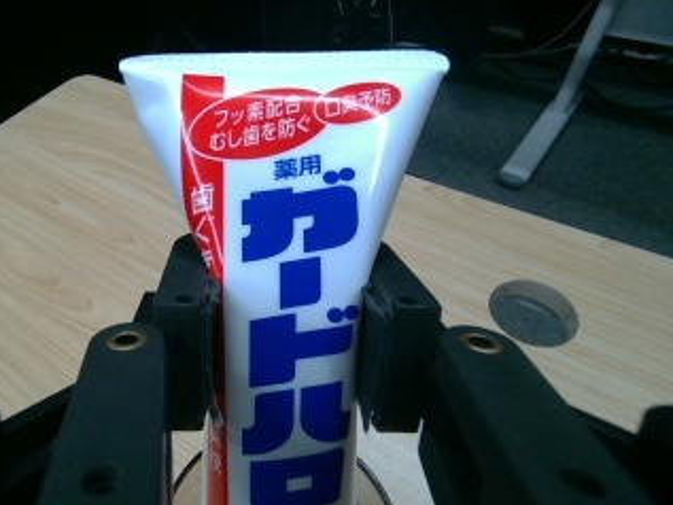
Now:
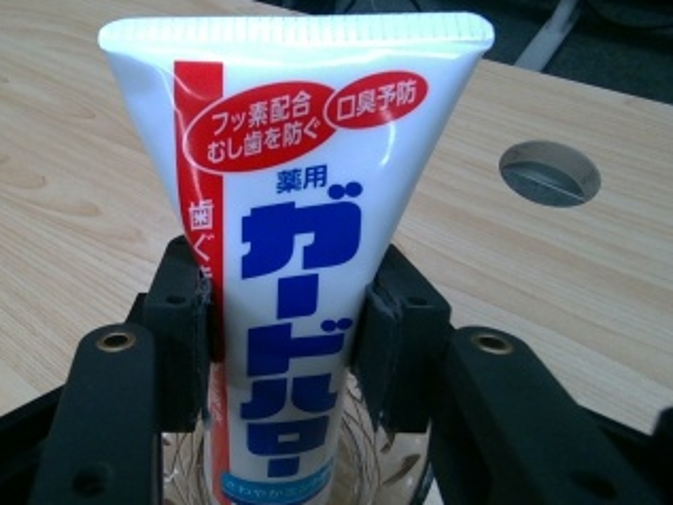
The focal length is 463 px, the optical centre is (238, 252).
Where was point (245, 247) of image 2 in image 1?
moved
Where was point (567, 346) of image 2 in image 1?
hidden
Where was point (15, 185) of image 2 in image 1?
[66, 306]
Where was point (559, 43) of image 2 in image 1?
[563, 123]
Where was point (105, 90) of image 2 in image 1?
[143, 215]
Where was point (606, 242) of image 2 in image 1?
[583, 384]
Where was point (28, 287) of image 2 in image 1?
hidden
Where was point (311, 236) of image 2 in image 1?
moved
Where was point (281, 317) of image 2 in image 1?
moved
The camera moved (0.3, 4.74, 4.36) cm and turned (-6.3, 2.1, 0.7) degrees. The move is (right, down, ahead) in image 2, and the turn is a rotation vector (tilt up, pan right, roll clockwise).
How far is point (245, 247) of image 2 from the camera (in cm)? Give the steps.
Same point in image 1: it moved, so can't triangulate
Estimated depth ≈ 7.8 cm
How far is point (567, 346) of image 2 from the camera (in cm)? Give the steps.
Same point in image 1: hidden, so can't triangulate
Estimated depth ≈ 19.9 cm
